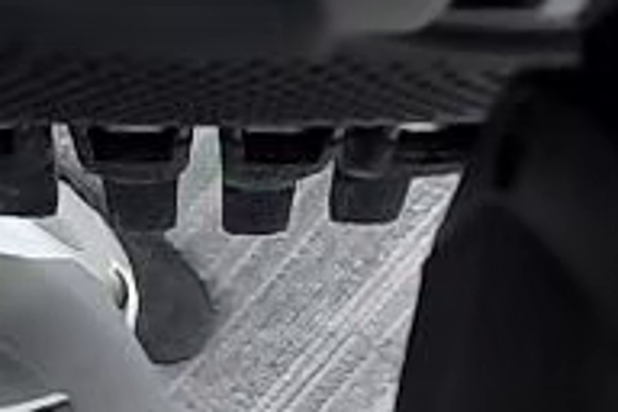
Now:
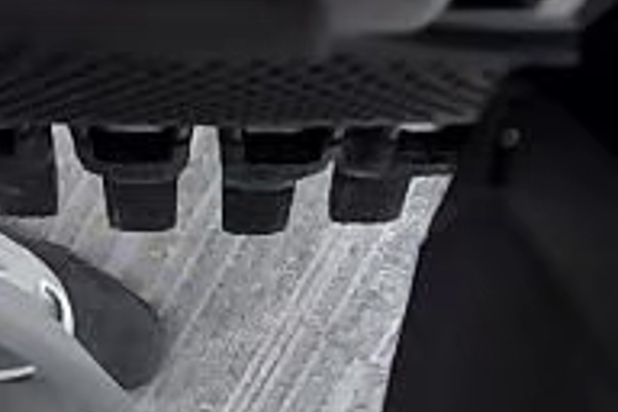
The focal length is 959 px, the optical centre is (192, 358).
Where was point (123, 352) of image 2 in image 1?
[169, 326]
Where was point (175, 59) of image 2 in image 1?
on the gripper
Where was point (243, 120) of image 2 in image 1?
on the gripper
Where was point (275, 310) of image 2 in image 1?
[330, 312]
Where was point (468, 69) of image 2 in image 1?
on the gripper
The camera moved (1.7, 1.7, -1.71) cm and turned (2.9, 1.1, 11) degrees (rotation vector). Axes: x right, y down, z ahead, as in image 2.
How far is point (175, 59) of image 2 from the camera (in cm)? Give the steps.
Same point in image 1: it moves with the camera, so can't triangulate
Depth by eye ≈ 7.2 cm
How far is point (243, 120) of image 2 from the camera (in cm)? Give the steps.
Same point in image 1: it moves with the camera, so can't triangulate
Depth by eye ≈ 9.2 cm
